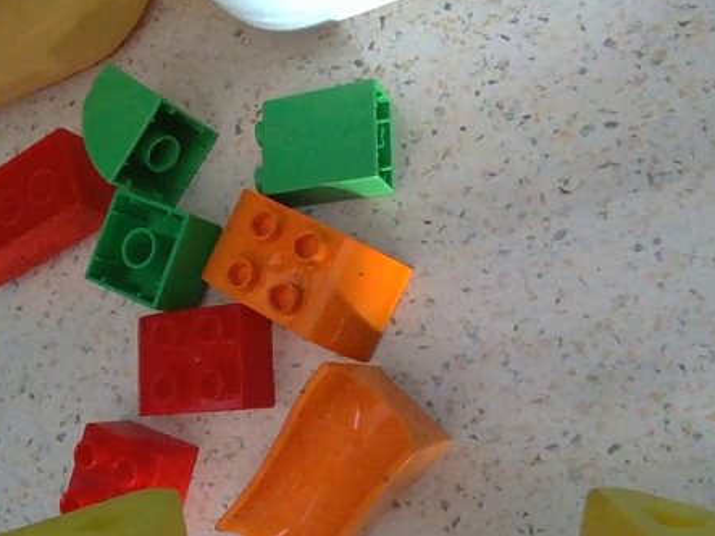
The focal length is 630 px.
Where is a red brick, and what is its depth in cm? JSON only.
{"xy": [128, 465], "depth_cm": 19.0}
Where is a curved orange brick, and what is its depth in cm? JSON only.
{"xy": [338, 465], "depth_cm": 16.3}
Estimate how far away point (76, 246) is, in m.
0.238
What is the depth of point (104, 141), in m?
0.199
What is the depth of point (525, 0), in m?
0.191
